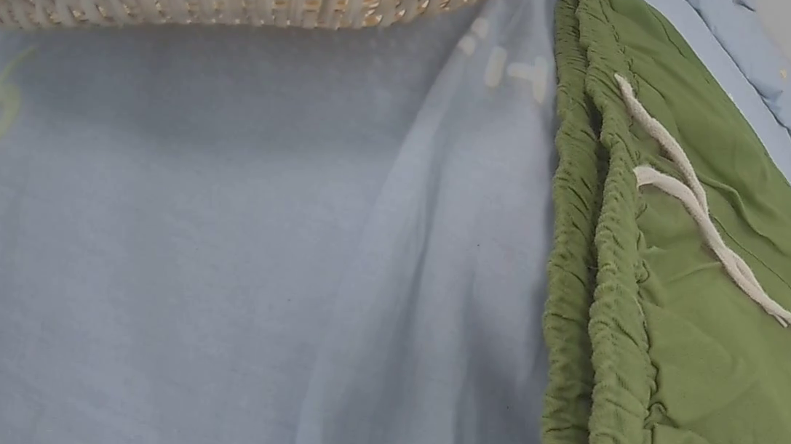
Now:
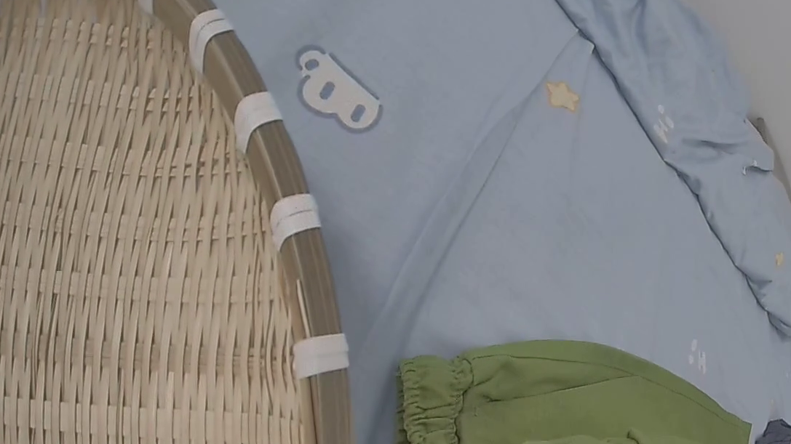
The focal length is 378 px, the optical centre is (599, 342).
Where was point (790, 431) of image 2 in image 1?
out of view
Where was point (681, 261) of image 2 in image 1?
[700, 43]
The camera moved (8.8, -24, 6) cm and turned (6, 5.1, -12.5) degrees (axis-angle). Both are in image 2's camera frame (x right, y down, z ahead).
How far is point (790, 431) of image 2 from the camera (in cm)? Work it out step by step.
Match in image 1: out of view, so can't triangulate
Depth by eye ≈ 70.6 cm
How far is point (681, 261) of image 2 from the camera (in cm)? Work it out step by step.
Match in image 1: (700, 43)
Lens distortion: too large to triangulate
Depth by eye ≈ 42.9 cm
